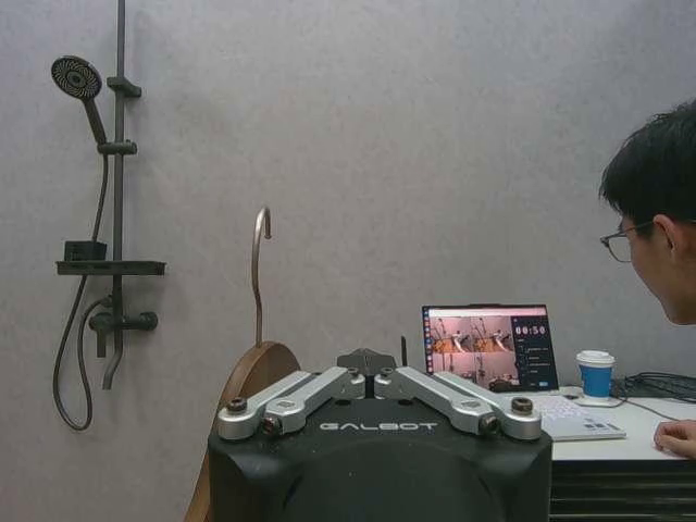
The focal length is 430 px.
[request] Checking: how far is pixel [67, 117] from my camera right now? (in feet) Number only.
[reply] 4.4
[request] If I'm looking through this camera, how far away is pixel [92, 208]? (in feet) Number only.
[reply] 4.4
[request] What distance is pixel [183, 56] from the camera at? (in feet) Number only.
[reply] 4.4
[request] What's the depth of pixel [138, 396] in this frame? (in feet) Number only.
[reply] 4.3
